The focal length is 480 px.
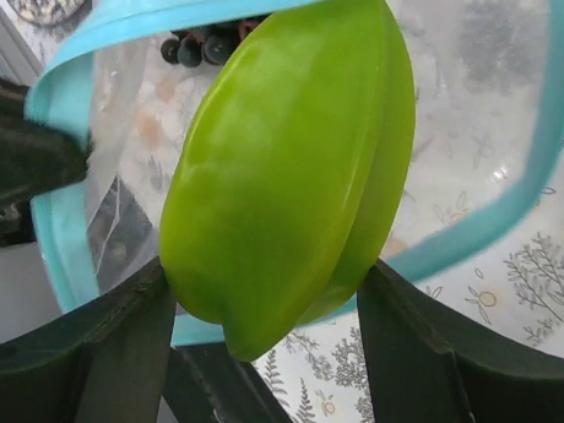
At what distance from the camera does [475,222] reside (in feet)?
0.844

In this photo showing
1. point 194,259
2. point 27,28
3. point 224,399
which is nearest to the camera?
point 194,259

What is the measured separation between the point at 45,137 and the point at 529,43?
8.76 inches

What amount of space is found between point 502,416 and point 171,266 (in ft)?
0.284

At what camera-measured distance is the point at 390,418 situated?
0.107m

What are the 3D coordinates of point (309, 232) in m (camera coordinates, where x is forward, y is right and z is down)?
(0.100, 0.006, 0.004)

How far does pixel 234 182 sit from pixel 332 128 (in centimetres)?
2.4

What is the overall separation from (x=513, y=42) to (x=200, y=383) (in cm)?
34.4

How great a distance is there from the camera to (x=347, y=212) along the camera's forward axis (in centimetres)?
9.8

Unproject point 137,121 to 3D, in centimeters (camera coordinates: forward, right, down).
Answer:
(40.8, -12.3, -7.7)

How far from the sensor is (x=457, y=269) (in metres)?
0.270

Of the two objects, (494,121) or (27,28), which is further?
(27,28)

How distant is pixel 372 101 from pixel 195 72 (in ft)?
0.951

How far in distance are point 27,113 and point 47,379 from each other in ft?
0.223

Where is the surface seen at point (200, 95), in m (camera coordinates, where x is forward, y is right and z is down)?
(0.360, -0.061, -0.088)

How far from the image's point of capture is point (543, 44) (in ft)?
0.748

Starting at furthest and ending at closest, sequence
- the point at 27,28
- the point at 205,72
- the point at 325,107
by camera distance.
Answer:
the point at 27,28 → the point at 205,72 → the point at 325,107

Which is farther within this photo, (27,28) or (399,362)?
(27,28)

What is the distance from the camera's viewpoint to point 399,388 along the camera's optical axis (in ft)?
0.327

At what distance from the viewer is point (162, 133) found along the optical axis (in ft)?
1.284

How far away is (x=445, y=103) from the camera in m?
0.259

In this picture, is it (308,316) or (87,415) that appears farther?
(308,316)

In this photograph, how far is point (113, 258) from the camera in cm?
45.5
